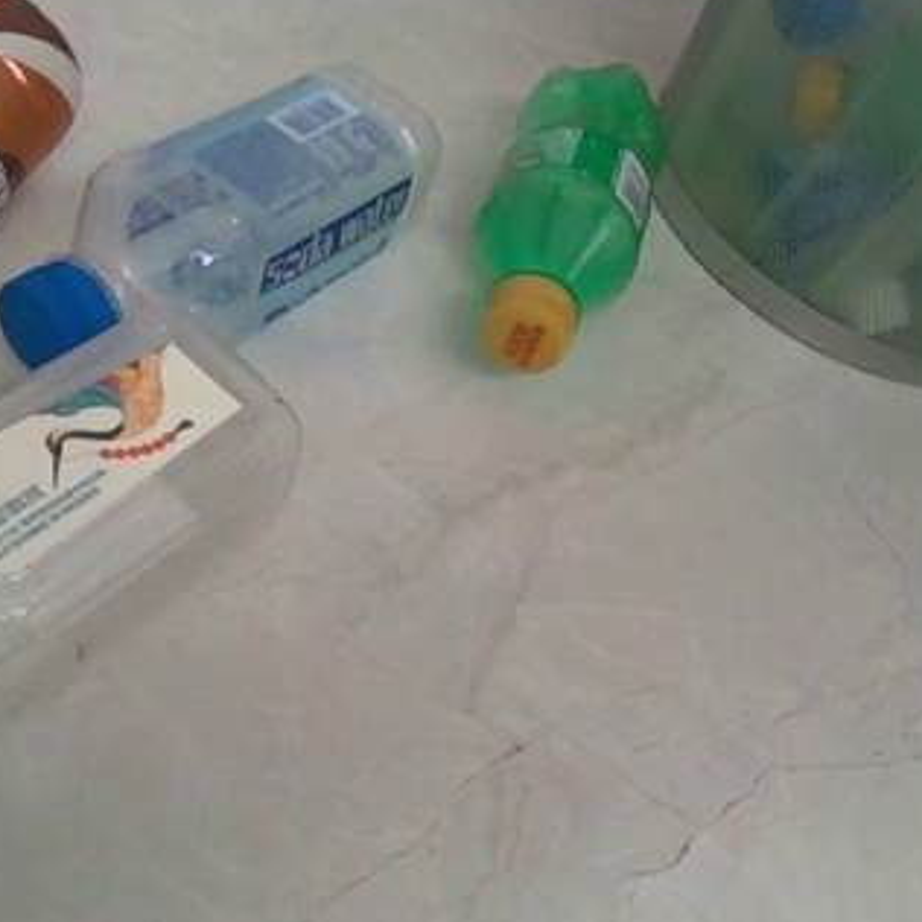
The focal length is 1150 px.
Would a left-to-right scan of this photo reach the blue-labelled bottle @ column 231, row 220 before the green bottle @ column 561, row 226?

yes

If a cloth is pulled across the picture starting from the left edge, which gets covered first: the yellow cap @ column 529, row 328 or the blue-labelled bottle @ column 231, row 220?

the blue-labelled bottle

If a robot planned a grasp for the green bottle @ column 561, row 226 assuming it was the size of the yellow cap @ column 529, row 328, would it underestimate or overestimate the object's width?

underestimate

